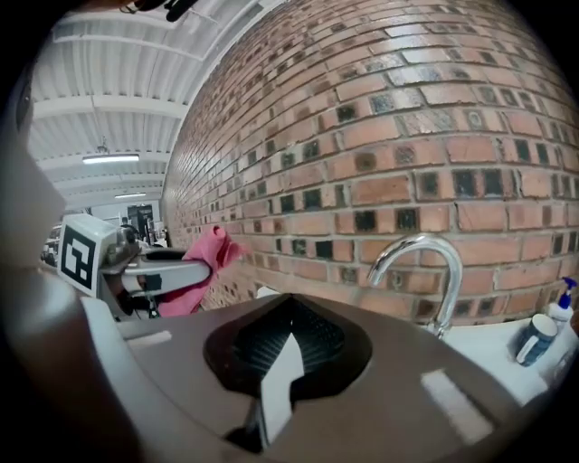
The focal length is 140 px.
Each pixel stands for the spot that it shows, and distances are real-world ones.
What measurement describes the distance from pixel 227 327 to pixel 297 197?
323mm

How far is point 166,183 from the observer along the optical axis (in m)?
2.490

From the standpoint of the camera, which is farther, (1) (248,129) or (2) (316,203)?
(1) (248,129)

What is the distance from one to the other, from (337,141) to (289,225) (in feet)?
0.790

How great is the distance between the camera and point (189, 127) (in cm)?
99.9

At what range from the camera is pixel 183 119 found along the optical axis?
1.274 m

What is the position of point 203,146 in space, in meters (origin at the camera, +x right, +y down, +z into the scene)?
(-0.585, -0.543, 0.731)

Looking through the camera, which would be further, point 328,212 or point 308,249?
point 308,249

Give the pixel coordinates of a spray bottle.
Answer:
(563, 303)

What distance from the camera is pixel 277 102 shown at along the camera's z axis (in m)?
0.334

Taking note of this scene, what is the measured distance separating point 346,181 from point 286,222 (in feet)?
0.627

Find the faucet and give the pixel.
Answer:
(454,278)

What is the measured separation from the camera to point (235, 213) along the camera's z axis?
0.540 m

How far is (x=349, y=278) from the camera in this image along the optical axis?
0.291 metres

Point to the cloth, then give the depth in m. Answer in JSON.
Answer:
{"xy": [214, 249], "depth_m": 0.151}

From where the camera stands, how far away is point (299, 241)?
36.1 centimetres

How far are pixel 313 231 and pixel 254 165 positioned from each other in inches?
11.82

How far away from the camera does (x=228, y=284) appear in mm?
718

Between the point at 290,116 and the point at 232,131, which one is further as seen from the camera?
the point at 232,131

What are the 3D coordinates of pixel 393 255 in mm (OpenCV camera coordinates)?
(135, 35, 157)
